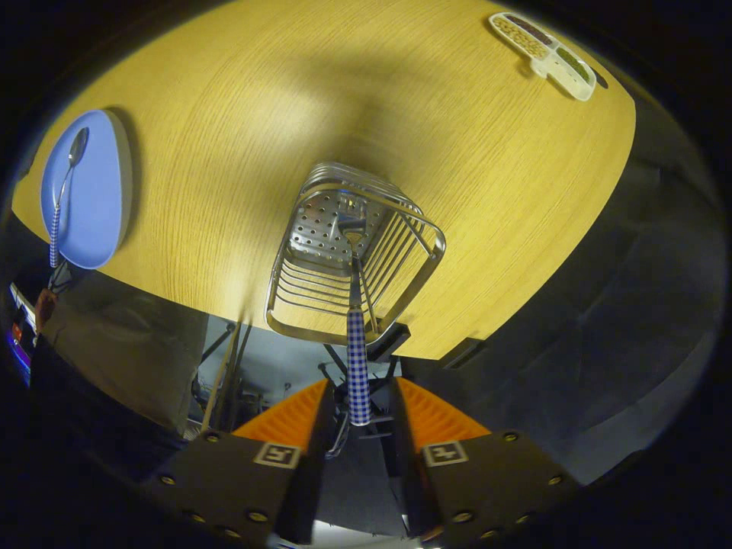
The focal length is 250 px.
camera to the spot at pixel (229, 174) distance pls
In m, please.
0.139 m
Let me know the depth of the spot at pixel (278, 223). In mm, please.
172 mm
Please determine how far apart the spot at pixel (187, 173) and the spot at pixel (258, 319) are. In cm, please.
17.8 cm
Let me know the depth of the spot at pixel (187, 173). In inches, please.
5.1 in
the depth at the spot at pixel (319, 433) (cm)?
8.0 cm
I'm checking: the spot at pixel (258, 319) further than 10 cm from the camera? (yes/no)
Yes
